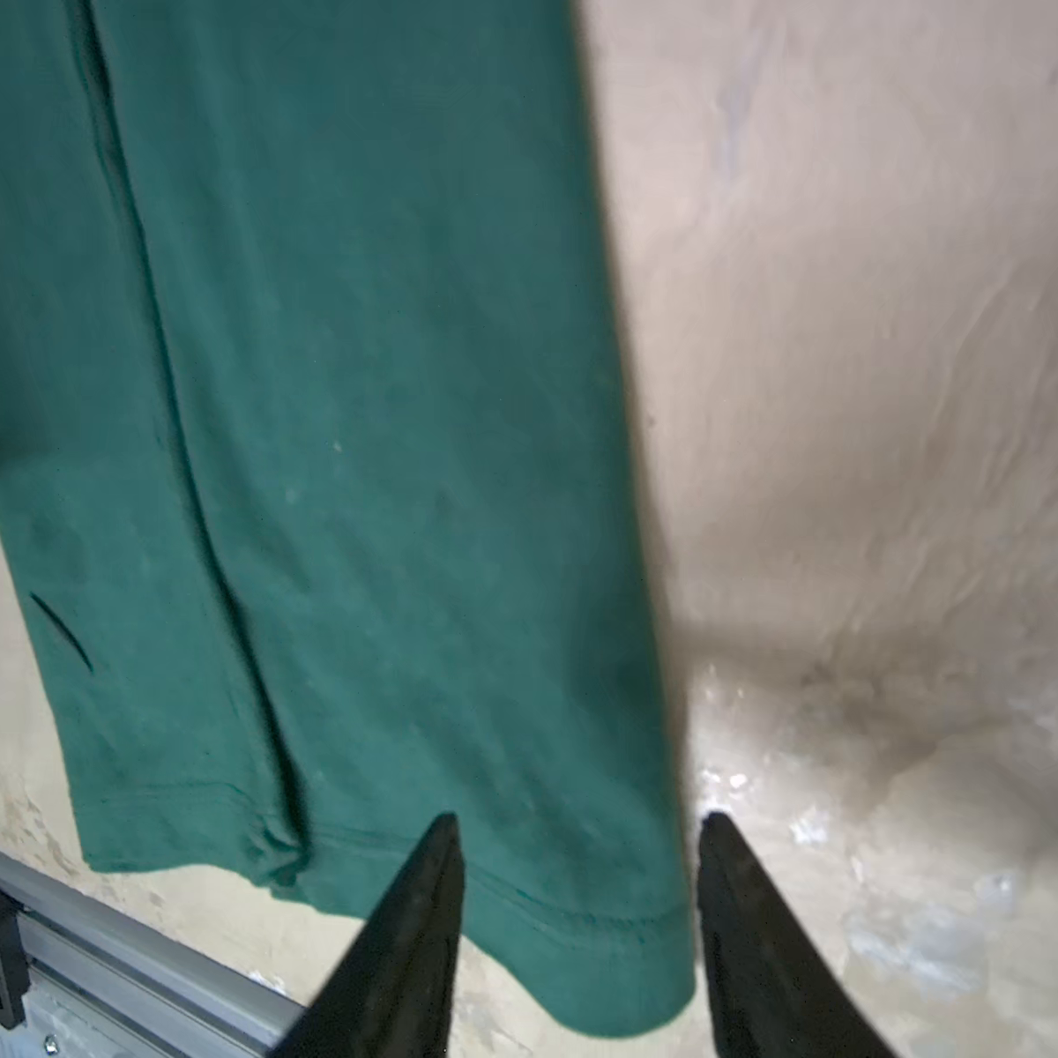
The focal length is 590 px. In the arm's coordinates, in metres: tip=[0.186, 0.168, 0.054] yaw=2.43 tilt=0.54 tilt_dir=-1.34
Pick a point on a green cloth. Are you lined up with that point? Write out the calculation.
Green cloth: pixel (257, 226)
Where the gripper would land: (648, 746)
Gap right in the picture ≈ -0.096 m
Gap up in the picture ≈ 0.108 m
Picture right, in the arm's axes = (cos(yaw), sin(yaw)) = (cos(2.43), sin(2.43)) = (-0.757, 0.653)
Picture up, in the arm's axes = (-sin(yaw), cos(yaw)) = (-0.653, -0.757)
Move = gap right * picture right + gap up * picture up = -0.096 * (-0.757, 0.653) + 0.108 * (-0.653, -0.757) = (0.002, -0.144) m
Target = tip + move = (0.186, 0.168) + (0.002, -0.144) = (0.188, 0.024) m
Length of the move = sqrt(0.002^2 + (-0.144)^2) = 0.144 m
Lined up (within 0.02 m)? 0.144 >= 0.02, so no
